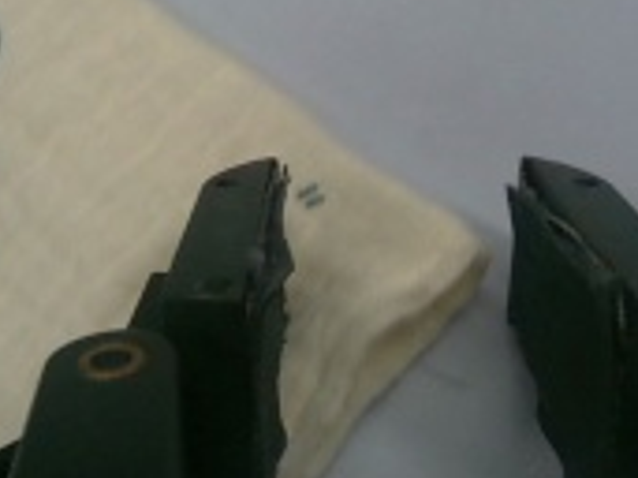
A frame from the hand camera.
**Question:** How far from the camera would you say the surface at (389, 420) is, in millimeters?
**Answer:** 126 mm

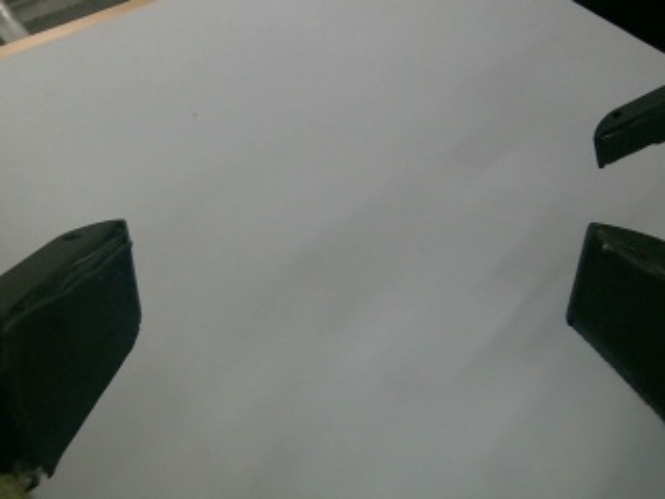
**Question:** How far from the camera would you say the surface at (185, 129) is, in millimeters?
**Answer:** 296 mm

